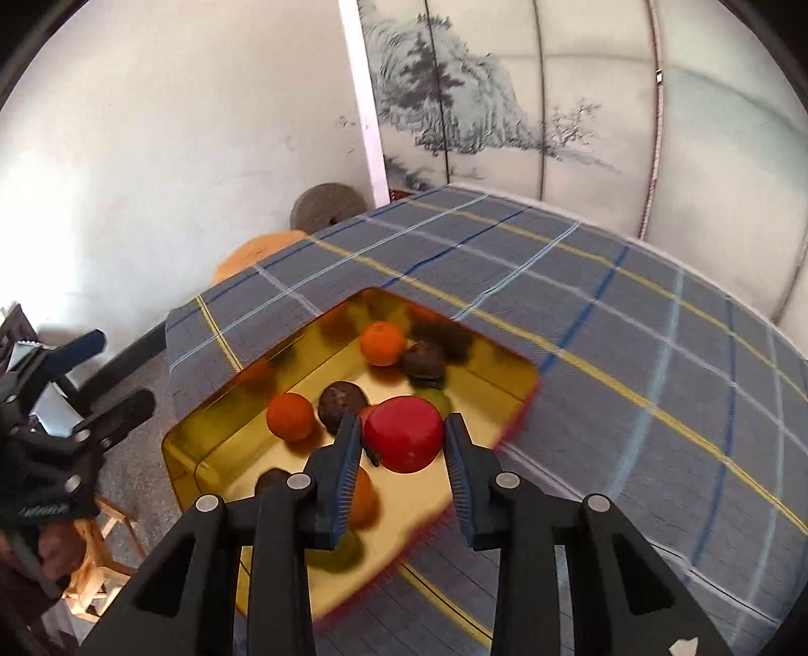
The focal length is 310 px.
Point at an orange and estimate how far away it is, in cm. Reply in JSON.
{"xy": [383, 340], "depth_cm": 25.7}
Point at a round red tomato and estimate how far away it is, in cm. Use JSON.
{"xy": [405, 427], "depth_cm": 10.4}
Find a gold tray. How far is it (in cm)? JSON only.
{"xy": [220, 449], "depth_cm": 22.4}
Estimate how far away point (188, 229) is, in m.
1.206
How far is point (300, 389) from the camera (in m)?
0.267
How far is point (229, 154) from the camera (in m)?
1.138
